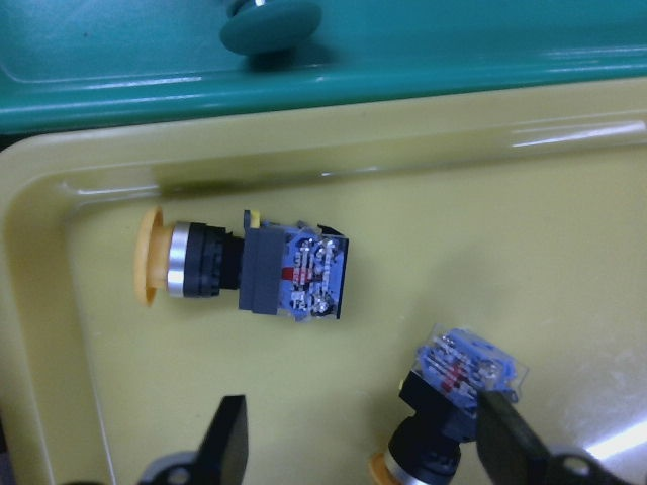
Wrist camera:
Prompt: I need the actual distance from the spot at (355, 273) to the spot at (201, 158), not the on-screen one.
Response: around 8.4 centimeters

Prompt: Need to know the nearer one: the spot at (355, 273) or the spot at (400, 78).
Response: the spot at (400, 78)

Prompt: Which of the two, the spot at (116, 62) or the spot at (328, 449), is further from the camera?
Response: the spot at (328, 449)

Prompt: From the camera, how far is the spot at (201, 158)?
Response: around 16.8 centimeters

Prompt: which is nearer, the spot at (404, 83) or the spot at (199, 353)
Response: the spot at (404, 83)

